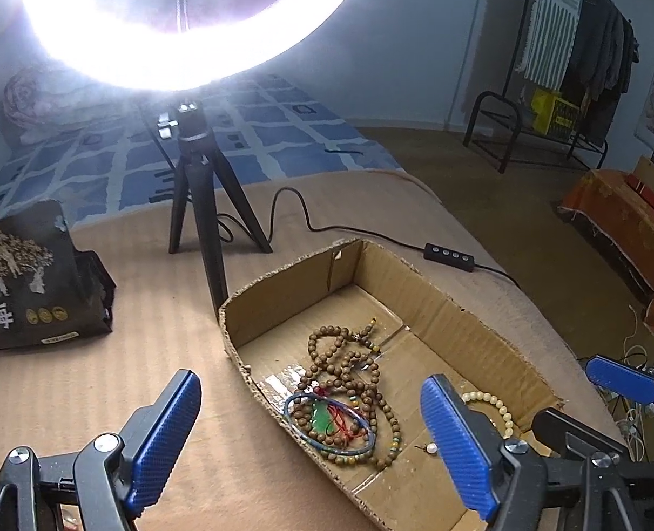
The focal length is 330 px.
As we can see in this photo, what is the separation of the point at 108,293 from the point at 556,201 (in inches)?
74.35

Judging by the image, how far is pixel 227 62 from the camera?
0.657 feet

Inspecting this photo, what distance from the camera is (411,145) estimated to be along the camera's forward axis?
1.583m

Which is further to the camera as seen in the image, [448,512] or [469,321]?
[469,321]

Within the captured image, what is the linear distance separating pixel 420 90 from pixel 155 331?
1.872m

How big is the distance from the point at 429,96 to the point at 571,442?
1992mm

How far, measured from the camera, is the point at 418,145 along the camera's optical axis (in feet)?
5.223

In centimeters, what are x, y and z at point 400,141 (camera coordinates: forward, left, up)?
(160.4, -38.2, 64.3)

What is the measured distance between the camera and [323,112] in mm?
862

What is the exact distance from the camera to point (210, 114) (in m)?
0.779

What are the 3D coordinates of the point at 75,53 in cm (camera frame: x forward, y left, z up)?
(15.0, 17.6, 16.0)

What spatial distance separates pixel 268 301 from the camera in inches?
11.04

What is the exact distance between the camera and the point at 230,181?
0.299 m

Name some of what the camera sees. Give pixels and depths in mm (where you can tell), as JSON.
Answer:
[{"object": "box", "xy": [479, 326], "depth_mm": 262}, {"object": "thin blue bangle", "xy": [328, 425]}, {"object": "dark bag", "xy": [9, 282]}, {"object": "tan blanket", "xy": [36, 406], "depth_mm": 198}]

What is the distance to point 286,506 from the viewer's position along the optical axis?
7.47 inches

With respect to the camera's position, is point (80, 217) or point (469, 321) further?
point (80, 217)

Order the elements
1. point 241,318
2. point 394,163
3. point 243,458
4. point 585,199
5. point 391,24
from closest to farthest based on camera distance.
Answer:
point 243,458
point 241,318
point 394,163
point 585,199
point 391,24

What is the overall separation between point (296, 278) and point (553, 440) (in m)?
0.235
